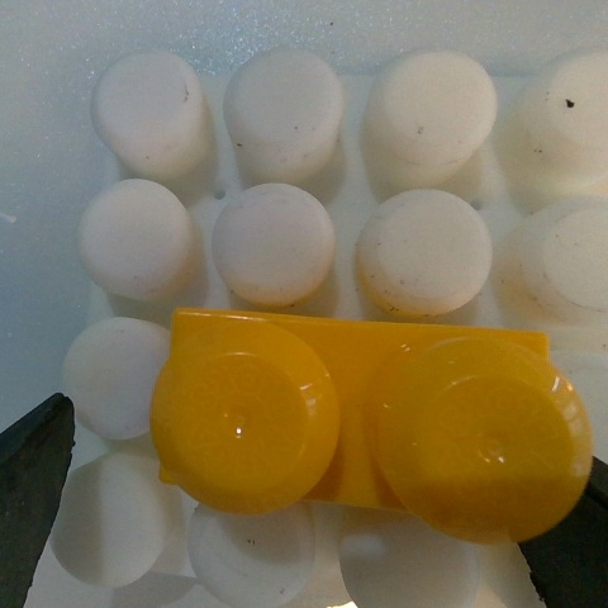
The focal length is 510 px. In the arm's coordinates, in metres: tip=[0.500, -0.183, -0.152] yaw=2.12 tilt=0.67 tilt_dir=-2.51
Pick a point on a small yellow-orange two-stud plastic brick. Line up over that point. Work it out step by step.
Small yellow-orange two-stud plastic brick: at (366, 426)
Where the gripper would land: (276, 416)
Offset right in the picture ≈ 0.012 m
Offset up in the picture ≈ 0.001 m
Picture right, in the arm's axes = (cos(yaw), sin(yaw)) = (cos(2.12), sin(2.12)) = (-0.522, 0.853)
Picture up, in the arm's axes = (-sin(yaw), cos(yaw)) = (-0.853, -0.522)
Move = offset right * picture right + offset up * picture up = 0.012 * (-0.522, 0.853) + 0.001 * (-0.853, -0.522) = (-0.007, 0.010) m
Goal = tip + move = (0.500, -0.183) + (-0.007, 0.010) = (0.493, -0.173) m
Length of the move = sqrt((-0.007)^2 + 0.010^2) = 0.012 m
Lined up before moving (within 0.02 m)? 0.012 < 0.02, so yes
